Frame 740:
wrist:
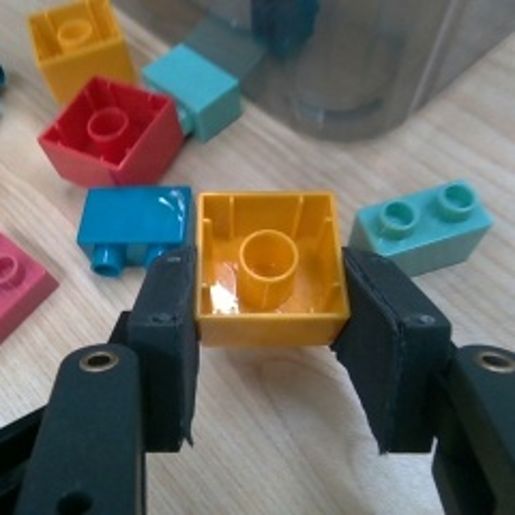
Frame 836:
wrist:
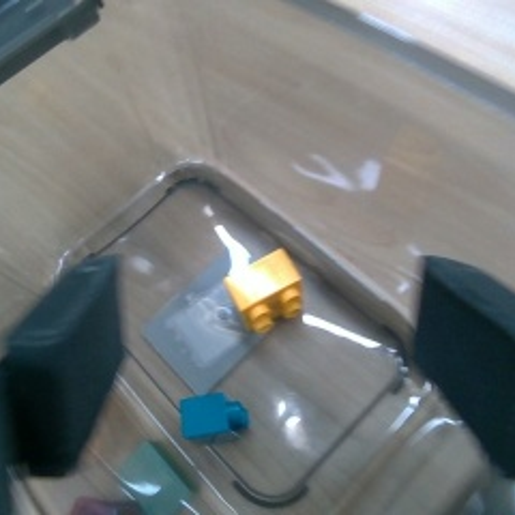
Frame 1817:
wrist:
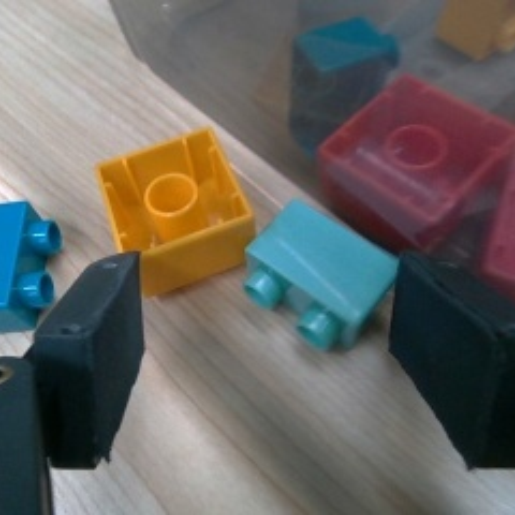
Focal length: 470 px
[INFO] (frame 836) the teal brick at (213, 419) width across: 18 mm
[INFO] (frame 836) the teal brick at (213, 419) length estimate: 29 mm
